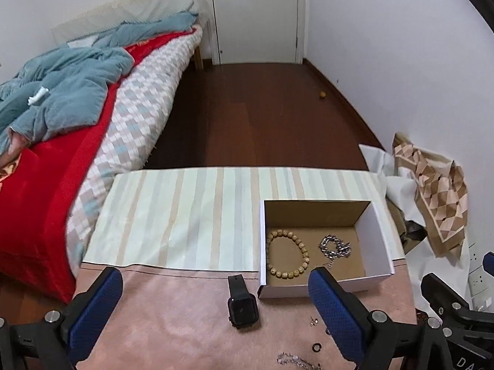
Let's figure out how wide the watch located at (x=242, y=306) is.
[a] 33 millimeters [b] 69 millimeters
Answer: a
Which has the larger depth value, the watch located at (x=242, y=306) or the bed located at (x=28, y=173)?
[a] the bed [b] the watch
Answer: a
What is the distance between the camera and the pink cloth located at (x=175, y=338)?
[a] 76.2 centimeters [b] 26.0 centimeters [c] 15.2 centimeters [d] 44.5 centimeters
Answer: b
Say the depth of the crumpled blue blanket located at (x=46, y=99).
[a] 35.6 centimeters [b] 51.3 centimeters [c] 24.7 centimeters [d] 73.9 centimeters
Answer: b
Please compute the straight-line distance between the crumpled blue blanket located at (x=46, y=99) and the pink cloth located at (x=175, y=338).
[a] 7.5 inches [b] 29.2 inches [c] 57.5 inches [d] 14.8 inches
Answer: b
